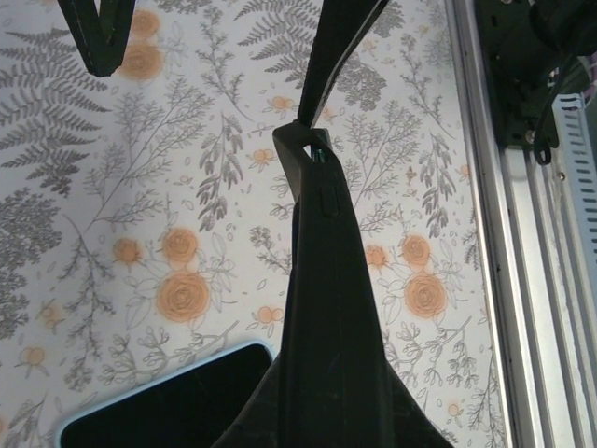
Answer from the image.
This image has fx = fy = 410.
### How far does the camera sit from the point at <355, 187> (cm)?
roughly 36.7cm

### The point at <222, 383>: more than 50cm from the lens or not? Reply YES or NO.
NO

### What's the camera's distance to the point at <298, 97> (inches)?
roughly 15.1in

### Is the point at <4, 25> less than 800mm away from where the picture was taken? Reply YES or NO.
YES

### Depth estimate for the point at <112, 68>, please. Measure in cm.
roughly 18.6cm

